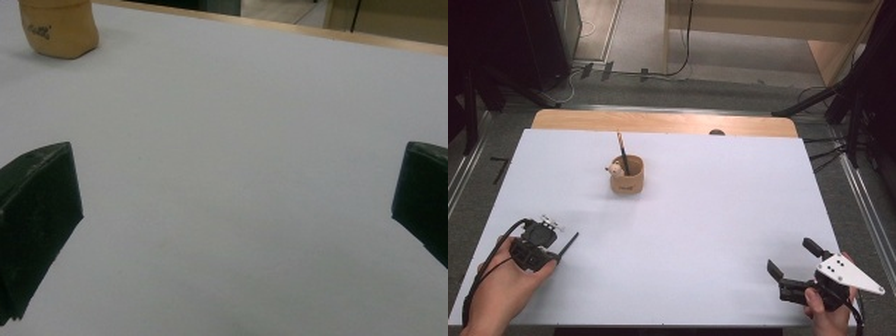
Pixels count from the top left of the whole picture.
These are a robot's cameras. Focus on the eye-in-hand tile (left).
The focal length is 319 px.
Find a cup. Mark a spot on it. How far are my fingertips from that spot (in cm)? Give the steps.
Where the fingertips would meet: at (239, 179), depth ≈ 11.2 cm
Cup: at (57, 25), depth ≈ 35.2 cm
Ahead = object depth − fingertip depth = 35.2 − 11.2 = 24.0 cm
Right of the fingertips ≈ -18.4 cm
Down from the fingertips ≈ -15.7 cm
Total distance = √(ahead² + right² + down²) = √(24.0² + (-18.4)² + (-15.7)²) = 34.1 cm
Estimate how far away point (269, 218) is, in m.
0.190
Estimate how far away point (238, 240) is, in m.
0.179
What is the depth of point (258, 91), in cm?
31.2
